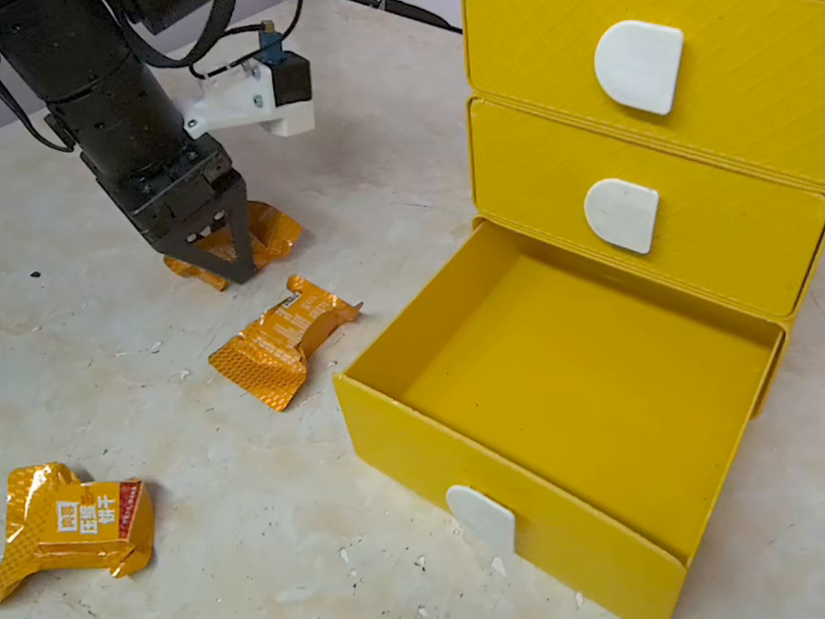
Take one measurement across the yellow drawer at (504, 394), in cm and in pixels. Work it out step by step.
True size ≈ 20.4 cm
Edge pixels: (374, 342), (722, 483)
Size in the image = √((722 - 374)² + (483 - 342)²) = 375 px
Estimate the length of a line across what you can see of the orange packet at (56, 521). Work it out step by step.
True size ≈ 5.6 cm
Edge pixels: (44, 464), (67, 567)
Size in the image = √((67 - 44)² + (567 - 464)²) = 106 px
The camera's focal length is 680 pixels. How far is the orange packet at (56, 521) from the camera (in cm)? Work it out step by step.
Distance from the camera = focal length · true size / size in the image = 680 · 5.6 / 106 = 35.9 cm
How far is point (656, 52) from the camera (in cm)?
28.8
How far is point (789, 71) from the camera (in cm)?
27.2
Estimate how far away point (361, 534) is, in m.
0.352
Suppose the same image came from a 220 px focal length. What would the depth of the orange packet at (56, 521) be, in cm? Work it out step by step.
Distance from the camera = focal length · true size / size in the image = 220 · 5.6 / 106 = 11.6 cm
